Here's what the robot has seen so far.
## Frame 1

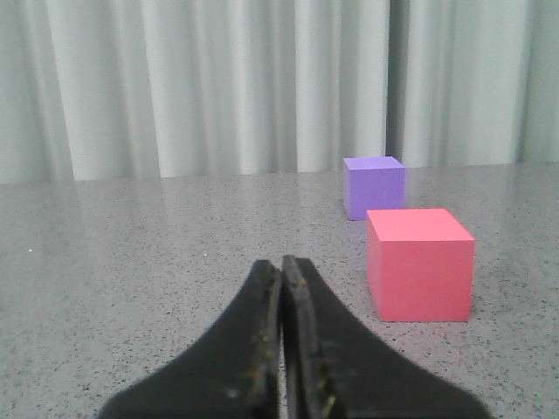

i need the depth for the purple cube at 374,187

47.5 cm

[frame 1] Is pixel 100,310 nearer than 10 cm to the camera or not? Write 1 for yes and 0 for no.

0

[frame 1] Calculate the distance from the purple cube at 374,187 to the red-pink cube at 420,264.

20.1 cm

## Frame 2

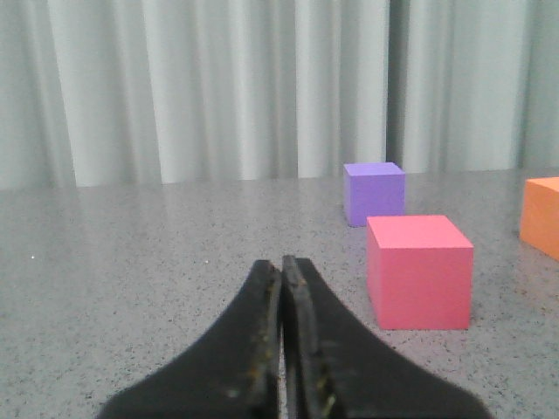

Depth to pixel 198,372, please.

6.6 cm

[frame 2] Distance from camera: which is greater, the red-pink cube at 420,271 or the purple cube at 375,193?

The purple cube

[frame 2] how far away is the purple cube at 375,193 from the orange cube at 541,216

15.8 cm

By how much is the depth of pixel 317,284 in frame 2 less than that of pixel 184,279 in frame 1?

26.4 cm

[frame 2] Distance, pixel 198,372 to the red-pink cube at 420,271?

24.3 cm

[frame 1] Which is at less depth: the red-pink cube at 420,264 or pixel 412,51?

The red-pink cube at 420,264

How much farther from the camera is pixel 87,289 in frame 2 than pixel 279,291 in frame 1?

26.4 cm

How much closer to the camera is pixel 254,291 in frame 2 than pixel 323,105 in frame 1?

59.6 cm

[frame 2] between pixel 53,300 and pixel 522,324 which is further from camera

Pixel 53,300

